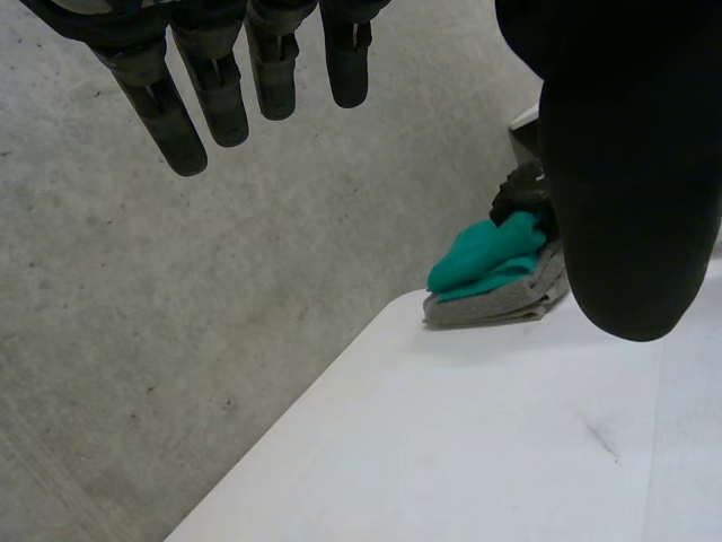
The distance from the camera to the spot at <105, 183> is 0.622 m.
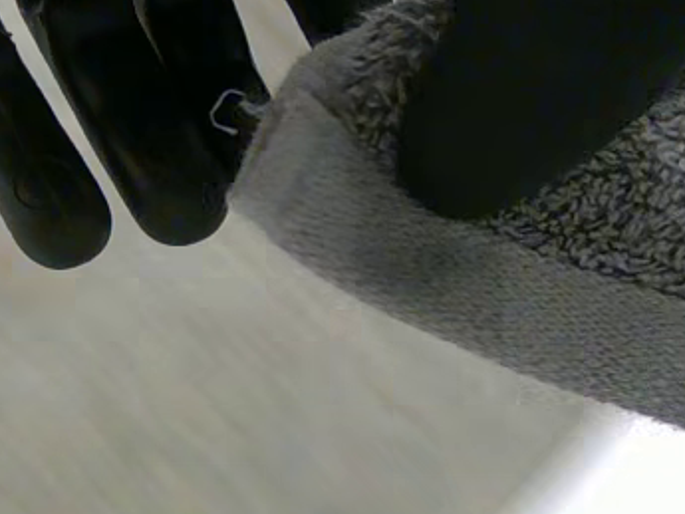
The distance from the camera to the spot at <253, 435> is 0.571 m.
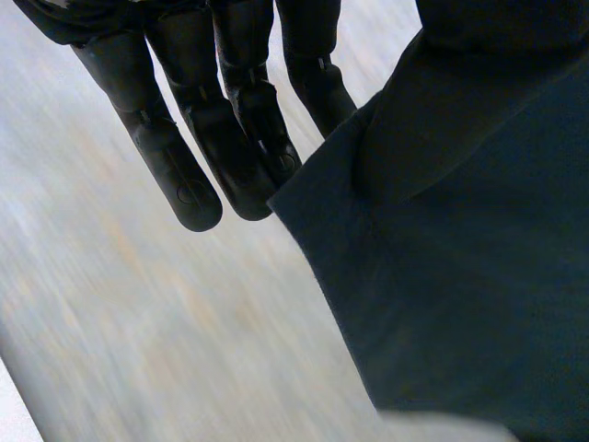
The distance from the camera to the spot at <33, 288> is 0.548 m.
